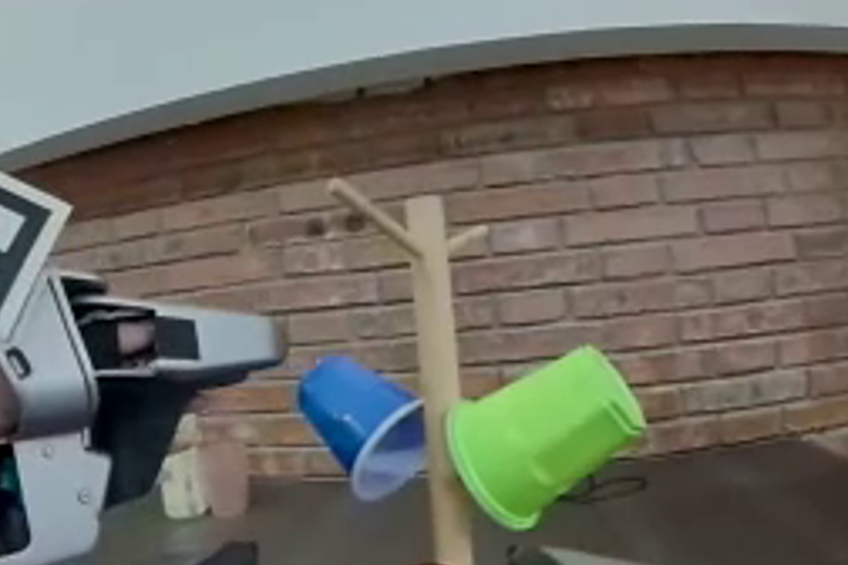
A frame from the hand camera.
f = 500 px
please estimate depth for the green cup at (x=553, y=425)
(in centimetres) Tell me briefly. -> Along the camera's viewing axis, the green cup at (x=553, y=425) is 21.7 cm out.
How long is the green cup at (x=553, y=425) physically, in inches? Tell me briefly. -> The estimate for the length of the green cup at (x=553, y=425) is 3.3 in.
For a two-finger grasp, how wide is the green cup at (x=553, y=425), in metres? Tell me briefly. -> The green cup at (x=553, y=425) is roughly 0.056 m across.
